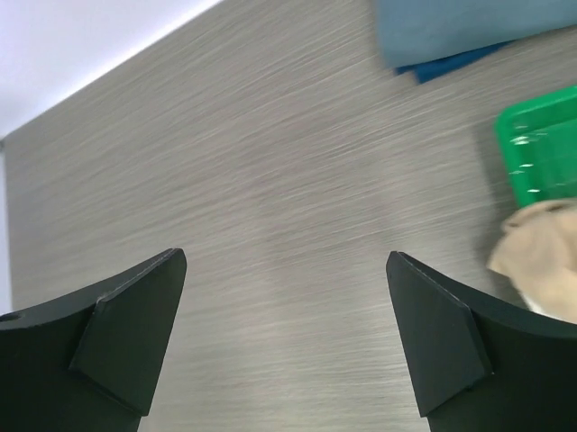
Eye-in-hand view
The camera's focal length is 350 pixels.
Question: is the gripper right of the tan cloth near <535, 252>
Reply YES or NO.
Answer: NO

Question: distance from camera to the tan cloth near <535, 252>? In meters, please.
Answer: approximately 0.275 metres

